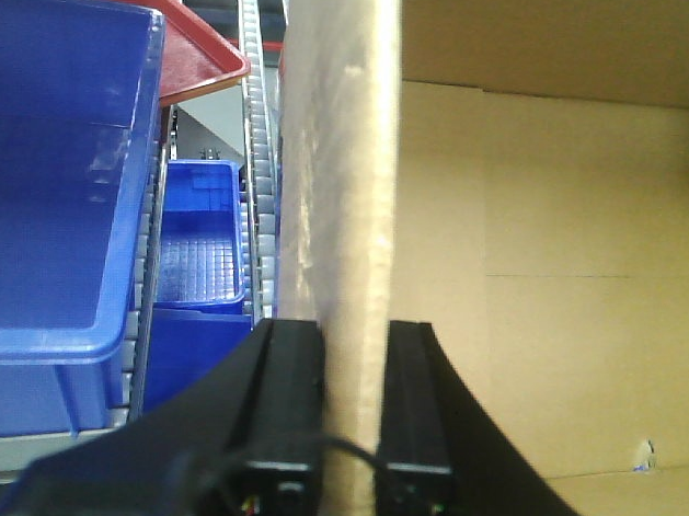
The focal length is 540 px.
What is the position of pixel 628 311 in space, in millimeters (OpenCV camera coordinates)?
(191, 36, 374)

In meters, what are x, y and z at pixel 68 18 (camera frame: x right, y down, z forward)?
(-0.338, -0.294, 0.649)

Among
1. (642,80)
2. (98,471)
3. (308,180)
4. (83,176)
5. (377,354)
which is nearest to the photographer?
(98,471)

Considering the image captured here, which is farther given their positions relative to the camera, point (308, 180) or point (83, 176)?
point (83, 176)

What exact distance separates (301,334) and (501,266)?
26.8 centimetres

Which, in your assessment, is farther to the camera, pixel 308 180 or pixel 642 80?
pixel 642 80

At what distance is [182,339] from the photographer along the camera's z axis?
3.108 feet

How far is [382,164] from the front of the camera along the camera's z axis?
3.51 inches

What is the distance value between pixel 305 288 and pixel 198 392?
0.053 m

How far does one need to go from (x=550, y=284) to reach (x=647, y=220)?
0.091 meters

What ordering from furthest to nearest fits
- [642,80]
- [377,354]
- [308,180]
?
[642,80], [308,180], [377,354]

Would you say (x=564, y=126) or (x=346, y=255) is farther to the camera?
(x=564, y=126)

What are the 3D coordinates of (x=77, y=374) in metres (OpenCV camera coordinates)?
(-0.201, 0.087, 0.410)

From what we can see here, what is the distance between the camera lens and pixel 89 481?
63mm

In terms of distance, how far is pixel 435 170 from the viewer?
349 mm

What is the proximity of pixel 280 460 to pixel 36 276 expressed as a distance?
2.034 feet

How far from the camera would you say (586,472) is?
35.0 cm

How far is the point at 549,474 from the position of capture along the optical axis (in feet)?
1.125

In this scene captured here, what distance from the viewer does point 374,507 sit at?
3.36 inches

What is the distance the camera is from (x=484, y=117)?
359 mm

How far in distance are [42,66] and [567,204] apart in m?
0.676

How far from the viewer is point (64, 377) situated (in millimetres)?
408

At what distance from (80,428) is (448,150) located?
40.5 centimetres
